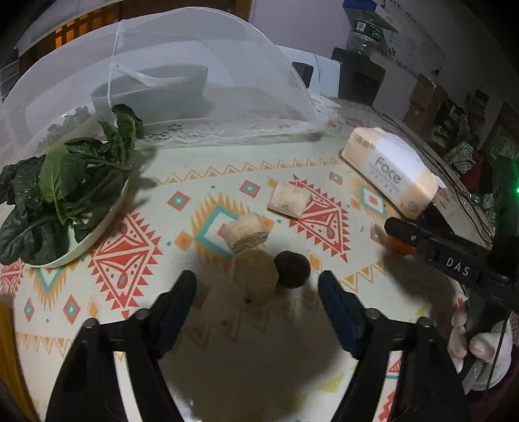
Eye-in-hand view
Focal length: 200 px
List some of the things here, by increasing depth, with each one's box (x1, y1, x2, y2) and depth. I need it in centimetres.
beige round food piece: [230, 249, 279, 310], 11.9 cm
dark brown ball: [274, 251, 311, 289], 12.8 cm
beige round food piece: [222, 213, 269, 253], 13.3 cm
large white bowl: [91, 64, 208, 124], 19.7 cm
face tissue pack: [342, 128, 445, 219], 20.2 cm
white spoon: [113, 64, 186, 87], 24.0 cm

